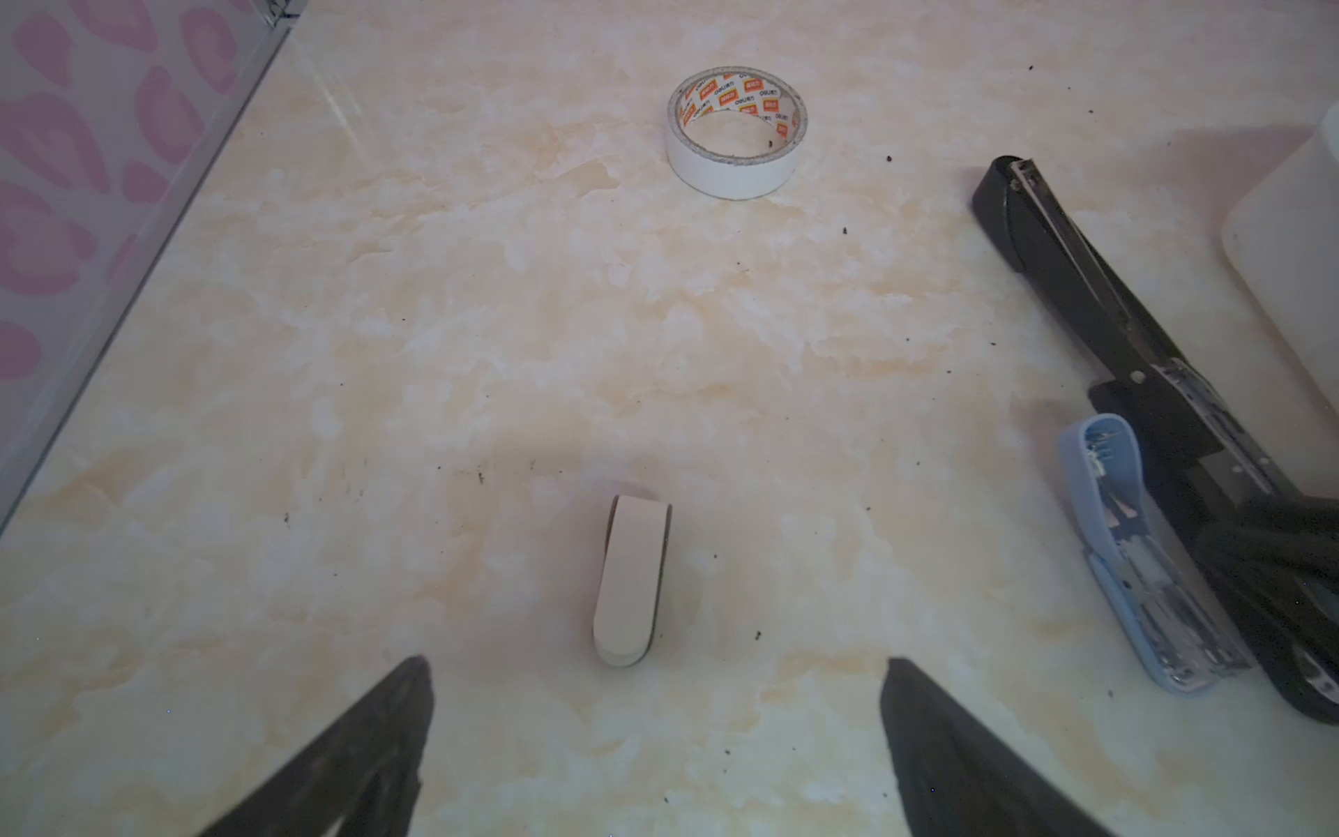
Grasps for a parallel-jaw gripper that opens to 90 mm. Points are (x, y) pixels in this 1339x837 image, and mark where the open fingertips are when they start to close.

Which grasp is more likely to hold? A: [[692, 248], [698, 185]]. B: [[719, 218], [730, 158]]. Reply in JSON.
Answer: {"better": "B", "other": "finger_hits_object"}

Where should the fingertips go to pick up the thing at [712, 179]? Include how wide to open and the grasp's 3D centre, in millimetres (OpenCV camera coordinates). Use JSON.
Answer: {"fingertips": [[769, 146], [815, 153]], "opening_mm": 31, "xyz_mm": [95, -169, 317]}

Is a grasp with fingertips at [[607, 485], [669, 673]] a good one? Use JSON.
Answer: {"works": true}

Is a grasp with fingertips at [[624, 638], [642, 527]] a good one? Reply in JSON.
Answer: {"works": false, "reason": "too_narrow"}

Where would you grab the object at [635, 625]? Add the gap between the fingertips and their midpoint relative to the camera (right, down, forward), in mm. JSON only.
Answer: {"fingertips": [[584, 572], [683, 589]], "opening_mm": 44, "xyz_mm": [-8, 67, 207]}

